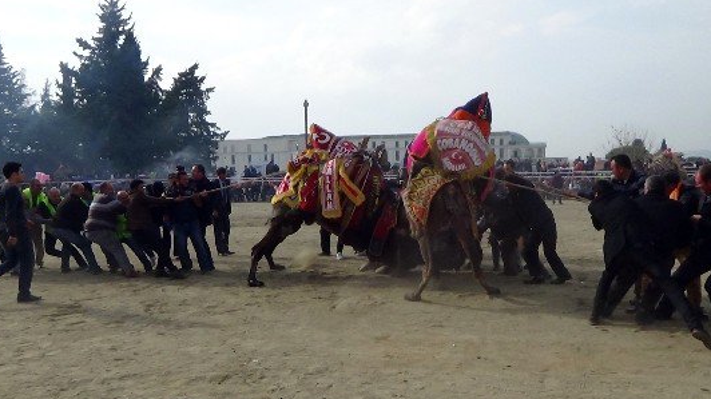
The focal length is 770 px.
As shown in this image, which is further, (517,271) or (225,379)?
(517,271)

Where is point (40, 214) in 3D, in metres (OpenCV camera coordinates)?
(-5.42, 0.25, 13.21)

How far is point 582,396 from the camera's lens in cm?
601

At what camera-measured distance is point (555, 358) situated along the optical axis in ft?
23.4

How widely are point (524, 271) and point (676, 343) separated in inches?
187

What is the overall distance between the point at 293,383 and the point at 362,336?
5.73ft

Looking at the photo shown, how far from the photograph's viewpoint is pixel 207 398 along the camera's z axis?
6090mm

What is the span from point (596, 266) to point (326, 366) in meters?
7.09

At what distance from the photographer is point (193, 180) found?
42.4 ft

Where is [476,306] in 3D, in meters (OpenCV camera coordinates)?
(1.49, 1.32, 9.52)

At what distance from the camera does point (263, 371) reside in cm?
684

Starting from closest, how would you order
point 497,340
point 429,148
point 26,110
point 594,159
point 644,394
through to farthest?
point 644,394 → point 497,340 → point 429,148 → point 594,159 → point 26,110

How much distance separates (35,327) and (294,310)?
3.04 m

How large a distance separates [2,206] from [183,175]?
322 centimetres

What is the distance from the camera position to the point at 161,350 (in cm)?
766

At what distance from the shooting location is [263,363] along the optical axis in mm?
7115

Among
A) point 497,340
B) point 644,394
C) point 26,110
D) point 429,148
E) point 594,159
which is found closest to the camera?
point 644,394

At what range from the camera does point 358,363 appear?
7.05 meters

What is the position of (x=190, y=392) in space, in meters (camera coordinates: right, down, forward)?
(-1.34, 1.58, 6.24)

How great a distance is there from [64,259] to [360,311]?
6463mm

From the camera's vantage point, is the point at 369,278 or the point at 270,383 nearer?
the point at 270,383

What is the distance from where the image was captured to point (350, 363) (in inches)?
278

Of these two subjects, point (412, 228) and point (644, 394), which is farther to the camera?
point (412, 228)
